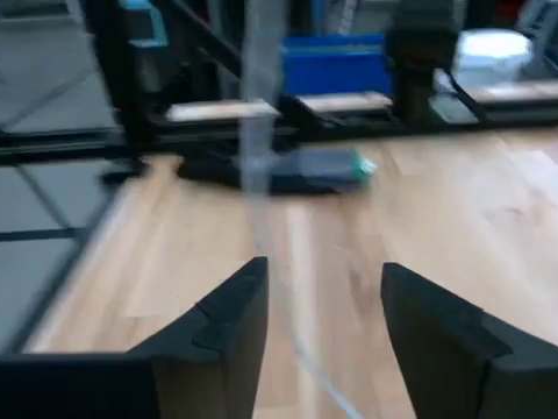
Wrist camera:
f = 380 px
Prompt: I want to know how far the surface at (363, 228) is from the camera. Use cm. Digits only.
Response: 34.4

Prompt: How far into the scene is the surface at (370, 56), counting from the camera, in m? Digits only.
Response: 1.756

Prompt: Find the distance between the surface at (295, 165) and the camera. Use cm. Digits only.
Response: 40.2

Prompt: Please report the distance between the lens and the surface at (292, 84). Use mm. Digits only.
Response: 1860

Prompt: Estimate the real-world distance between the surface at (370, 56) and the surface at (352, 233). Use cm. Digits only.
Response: 164.0

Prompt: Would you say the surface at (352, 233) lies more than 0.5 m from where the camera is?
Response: no

